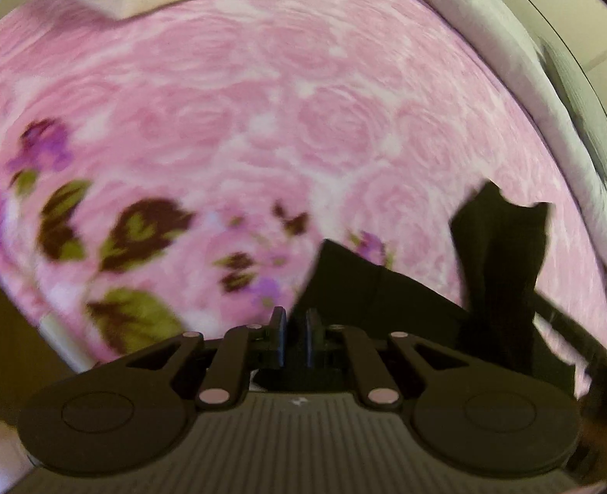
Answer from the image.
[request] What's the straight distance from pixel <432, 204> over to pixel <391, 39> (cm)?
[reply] 28.6 cm
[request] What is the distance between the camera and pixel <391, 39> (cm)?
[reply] 34.7 cm
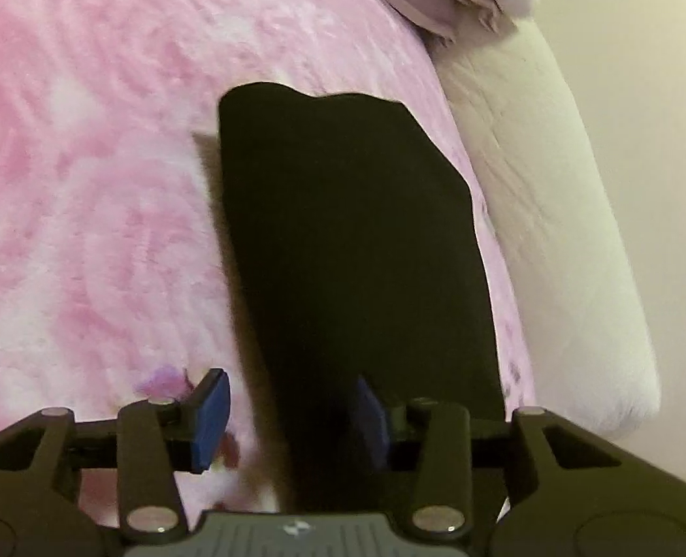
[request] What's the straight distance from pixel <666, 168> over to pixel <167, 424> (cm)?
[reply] 115.4 cm
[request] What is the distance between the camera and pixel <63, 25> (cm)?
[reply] 16.5 cm
